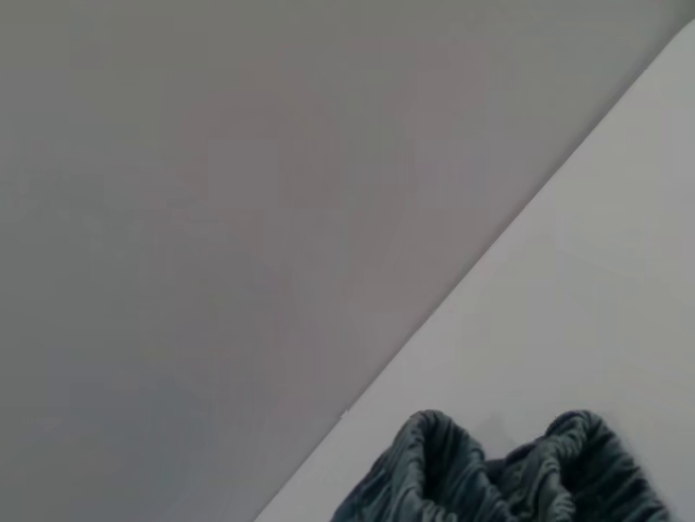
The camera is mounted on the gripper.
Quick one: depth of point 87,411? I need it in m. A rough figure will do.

0.36 m.

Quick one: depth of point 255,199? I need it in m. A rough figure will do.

0.33 m.

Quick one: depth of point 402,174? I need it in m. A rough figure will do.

0.35 m.

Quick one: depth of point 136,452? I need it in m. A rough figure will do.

0.38 m.

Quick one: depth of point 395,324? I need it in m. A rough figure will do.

0.39 m.

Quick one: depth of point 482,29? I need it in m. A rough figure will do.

0.32 m.

